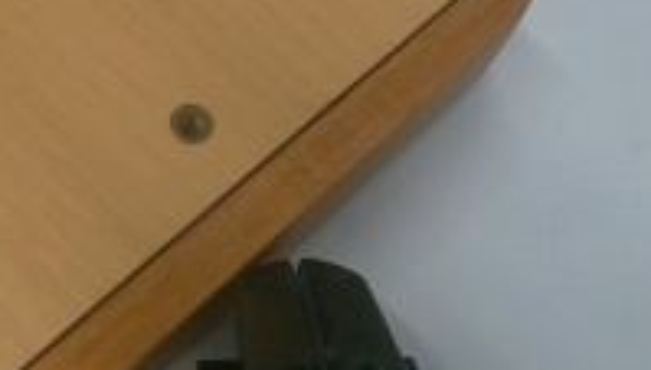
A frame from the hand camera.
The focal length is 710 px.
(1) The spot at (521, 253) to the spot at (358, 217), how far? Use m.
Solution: It's about 0.029 m.
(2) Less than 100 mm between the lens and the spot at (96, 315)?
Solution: yes
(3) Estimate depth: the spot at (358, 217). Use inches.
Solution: The spot at (358, 217) sits about 5.0 in away.
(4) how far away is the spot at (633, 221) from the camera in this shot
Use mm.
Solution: Estimated at 135 mm.
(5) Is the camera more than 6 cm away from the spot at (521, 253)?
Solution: yes
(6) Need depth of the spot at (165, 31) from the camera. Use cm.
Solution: Around 9.5 cm.
